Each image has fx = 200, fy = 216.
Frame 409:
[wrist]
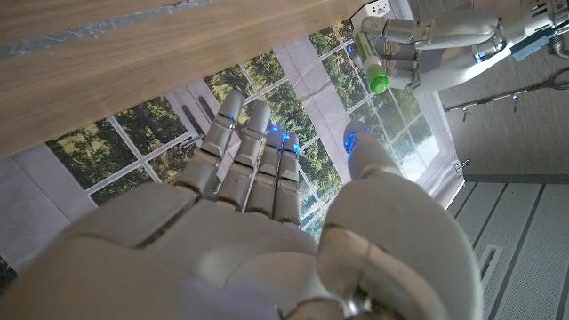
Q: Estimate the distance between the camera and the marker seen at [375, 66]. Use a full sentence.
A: In this image, the depth of the marker seen at [375, 66] is roughly 20.0 cm.
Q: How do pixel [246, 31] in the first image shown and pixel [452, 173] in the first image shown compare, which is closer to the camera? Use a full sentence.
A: Checking pixel [246, 31] in the first image shown against pixel [452, 173] in the first image shown, the one with less depth is pixel [246, 31] in the first image shown.
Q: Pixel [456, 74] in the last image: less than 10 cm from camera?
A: Nope
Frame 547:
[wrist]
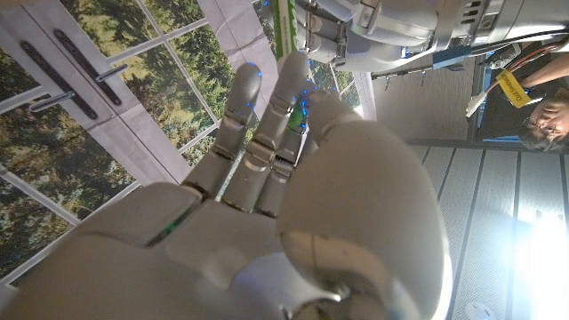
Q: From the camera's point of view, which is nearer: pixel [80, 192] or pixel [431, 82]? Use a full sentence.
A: Of pixel [431, 82] and pixel [80, 192], the one nearer the lens is pixel [80, 192].
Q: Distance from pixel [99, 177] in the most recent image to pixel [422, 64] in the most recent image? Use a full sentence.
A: distance from pixel [422, 64] in the most recent image to pixel [99, 177] in the most recent image is roughly 191.8 cm
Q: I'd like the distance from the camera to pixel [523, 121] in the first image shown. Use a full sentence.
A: By my estimate, pixel [523, 121] in the first image shown is 134.7 cm from the camera.
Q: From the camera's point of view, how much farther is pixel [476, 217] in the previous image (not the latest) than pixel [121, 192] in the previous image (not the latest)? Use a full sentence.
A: Pixel [476, 217] in the previous image (not the latest) is farther from the camera than pixel [121, 192] in the previous image (not the latest) by 110.5 cm.
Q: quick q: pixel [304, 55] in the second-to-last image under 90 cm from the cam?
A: Yep
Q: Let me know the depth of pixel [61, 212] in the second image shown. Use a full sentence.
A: Measured from the camera, pixel [61, 212] in the second image shown is 35.9 cm away.
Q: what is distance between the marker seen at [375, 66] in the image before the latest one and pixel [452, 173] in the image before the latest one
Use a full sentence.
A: The marker seen at [375, 66] in the image before the latest one and pixel [452, 173] in the image before the latest one sit about 105.7 cm from each other.
